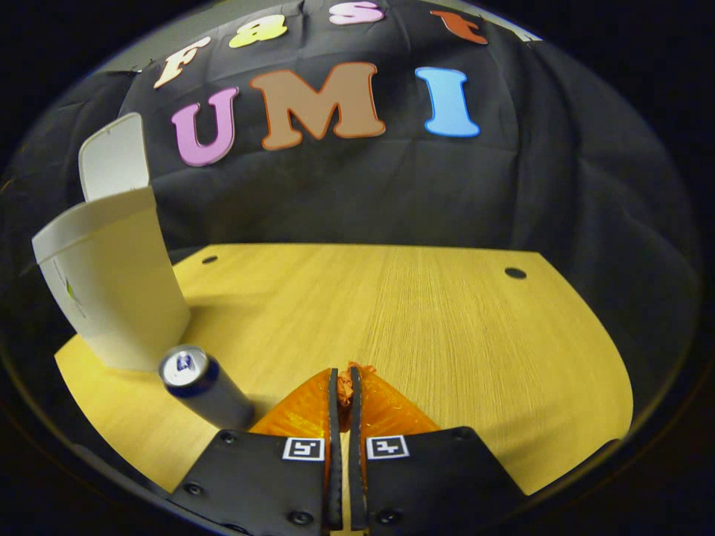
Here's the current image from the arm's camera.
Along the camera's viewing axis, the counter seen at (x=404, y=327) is 34.7 centimeters out.
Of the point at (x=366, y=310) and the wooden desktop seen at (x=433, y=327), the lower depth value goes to the wooden desktop seen at (x=433, y=327).
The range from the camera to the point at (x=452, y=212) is 63.5 centimeters.
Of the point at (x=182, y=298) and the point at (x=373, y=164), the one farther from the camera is the point at (x=373, y=164).
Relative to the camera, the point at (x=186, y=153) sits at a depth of 59.3 centimeters.
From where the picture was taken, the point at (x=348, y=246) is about 68.0 centimeters away.
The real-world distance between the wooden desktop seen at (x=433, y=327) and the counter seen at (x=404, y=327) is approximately 4.5 centimeters.
